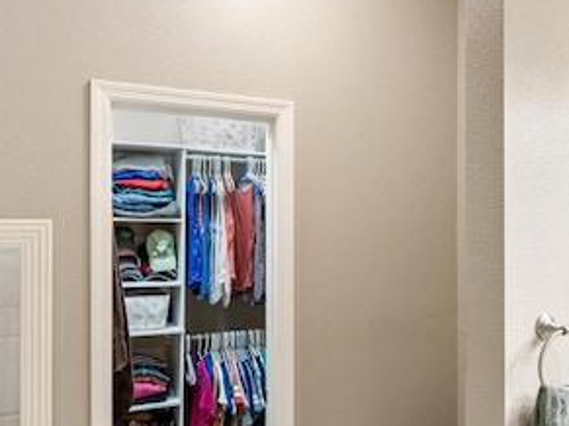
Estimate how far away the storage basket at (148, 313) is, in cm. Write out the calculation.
Endpoints: (126, 311), (170, 311)
True size ≈ 22.7 cm
Size in the image = 170 - 126 = 44 px
Focal length ≈ 580 px
Depth = focal length * true size / size in the image = 580 * 22.7 / 44 = 299.2 cm
